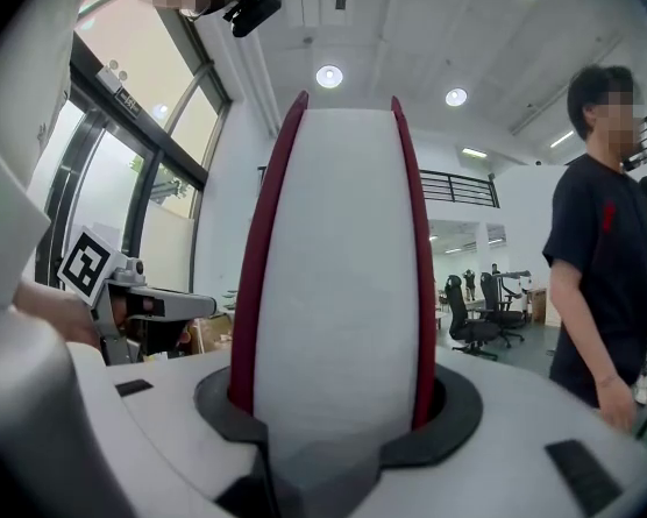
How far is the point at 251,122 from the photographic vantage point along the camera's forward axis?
3.081 meters

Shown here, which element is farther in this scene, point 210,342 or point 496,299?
point 496,299

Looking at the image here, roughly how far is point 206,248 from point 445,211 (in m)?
4.669

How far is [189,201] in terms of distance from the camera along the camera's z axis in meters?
2.309

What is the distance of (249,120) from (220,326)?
151.63 inches

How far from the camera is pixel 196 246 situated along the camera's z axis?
226.5cm

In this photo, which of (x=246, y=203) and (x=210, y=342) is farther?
(x=246, y=203)

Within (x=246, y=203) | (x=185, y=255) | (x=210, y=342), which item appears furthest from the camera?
(x=246, y=203)

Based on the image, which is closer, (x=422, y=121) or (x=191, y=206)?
(x=191, y=206)

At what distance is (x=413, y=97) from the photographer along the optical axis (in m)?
3.494

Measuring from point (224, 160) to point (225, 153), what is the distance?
14.5 cm

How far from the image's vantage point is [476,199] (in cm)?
369.7

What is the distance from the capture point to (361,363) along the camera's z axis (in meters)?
0.087

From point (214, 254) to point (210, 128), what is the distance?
7.733 feet

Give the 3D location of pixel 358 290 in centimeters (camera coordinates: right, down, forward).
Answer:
(2.0, 1.8, 9.6)

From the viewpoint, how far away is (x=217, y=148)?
243.2 cm

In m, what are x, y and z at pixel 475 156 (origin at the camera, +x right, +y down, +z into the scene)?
(5.897, -3.992, 4.791)

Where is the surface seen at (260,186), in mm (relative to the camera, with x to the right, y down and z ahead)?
(-1519, -1694, 3860)

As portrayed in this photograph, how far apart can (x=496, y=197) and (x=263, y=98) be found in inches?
254.90

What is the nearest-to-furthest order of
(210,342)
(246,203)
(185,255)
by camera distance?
(210,342), (185,255), (246,203)

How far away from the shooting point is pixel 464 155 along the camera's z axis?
4806 mm

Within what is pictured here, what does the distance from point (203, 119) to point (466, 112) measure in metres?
7.106

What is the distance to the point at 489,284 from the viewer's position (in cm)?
222.8
